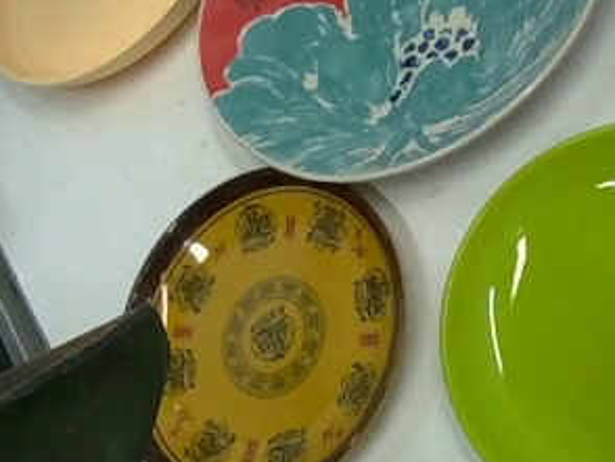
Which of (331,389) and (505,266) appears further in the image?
(331,389)

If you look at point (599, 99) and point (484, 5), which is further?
point (484, 5)

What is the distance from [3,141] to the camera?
54.5 centimetres

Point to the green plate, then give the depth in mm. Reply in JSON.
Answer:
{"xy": [603, 295], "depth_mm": 293}

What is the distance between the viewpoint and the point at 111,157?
0.482 m

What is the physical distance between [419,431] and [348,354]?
0.153ft

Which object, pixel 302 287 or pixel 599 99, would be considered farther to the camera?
pixel 302 287

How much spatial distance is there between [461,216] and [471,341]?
0.059 meters

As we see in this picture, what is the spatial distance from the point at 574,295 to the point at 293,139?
0.151 meters

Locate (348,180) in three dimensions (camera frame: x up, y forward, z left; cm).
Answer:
(2.1, 35.0, -1.8)

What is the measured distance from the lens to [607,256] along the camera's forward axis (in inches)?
11.69

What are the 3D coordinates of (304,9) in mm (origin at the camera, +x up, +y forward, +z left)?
(112, 421, 1)

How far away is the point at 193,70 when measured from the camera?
0.468 metres

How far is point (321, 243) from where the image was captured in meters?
0.375

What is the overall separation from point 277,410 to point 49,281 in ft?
0.588

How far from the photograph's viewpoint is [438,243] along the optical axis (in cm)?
34.6

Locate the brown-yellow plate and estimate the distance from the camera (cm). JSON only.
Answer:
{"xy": [268, 337], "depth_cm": 37.4}

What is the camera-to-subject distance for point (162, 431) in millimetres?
380

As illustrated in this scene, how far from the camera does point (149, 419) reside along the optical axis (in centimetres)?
14.9
